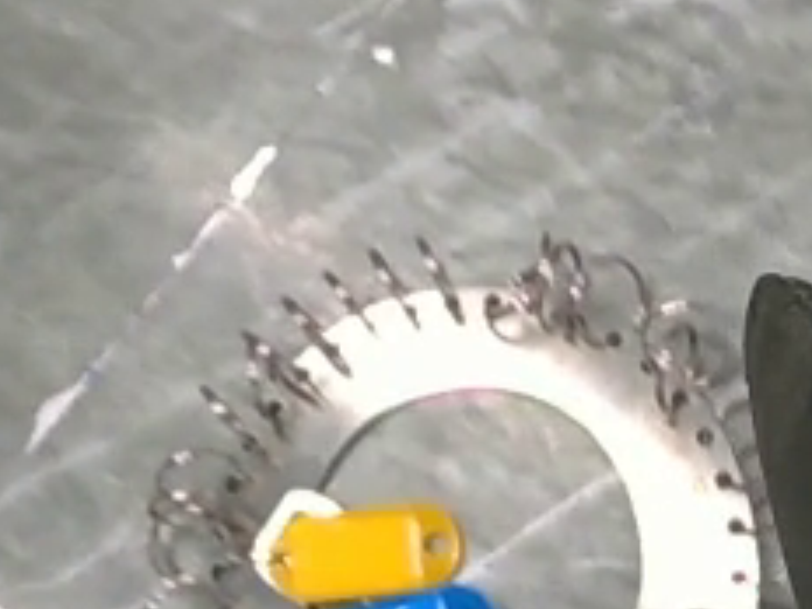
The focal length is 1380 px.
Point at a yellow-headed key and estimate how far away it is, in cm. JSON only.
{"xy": [372, 551], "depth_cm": 34.5}
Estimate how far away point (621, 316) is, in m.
0.36
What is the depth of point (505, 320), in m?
0.37
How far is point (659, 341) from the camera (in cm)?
35.8
